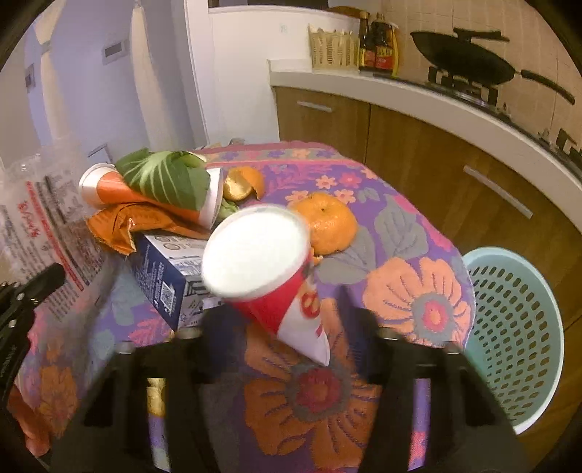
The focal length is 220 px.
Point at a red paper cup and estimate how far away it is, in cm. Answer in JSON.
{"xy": [269, 269], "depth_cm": 8.8}
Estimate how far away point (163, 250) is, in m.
0.12
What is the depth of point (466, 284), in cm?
14.8
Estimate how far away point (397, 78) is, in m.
0.37
